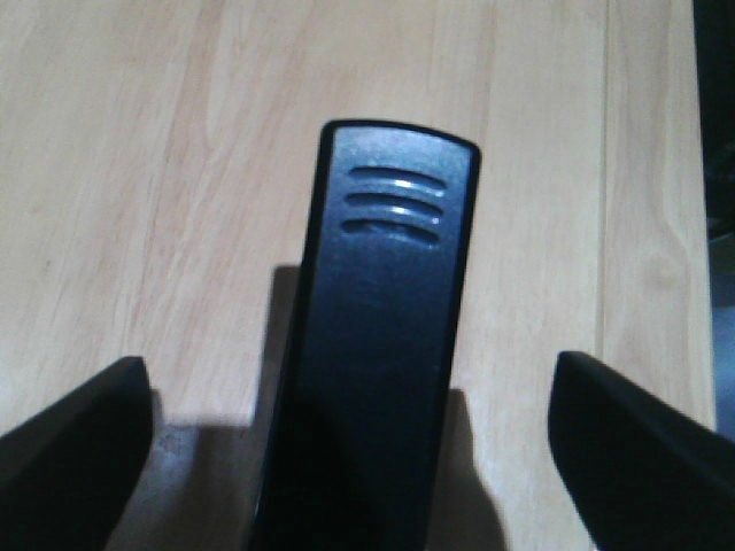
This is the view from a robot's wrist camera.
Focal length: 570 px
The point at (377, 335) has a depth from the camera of 103 mm.
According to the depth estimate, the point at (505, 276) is 197 mm from the camera.
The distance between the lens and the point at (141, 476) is 109 mm.
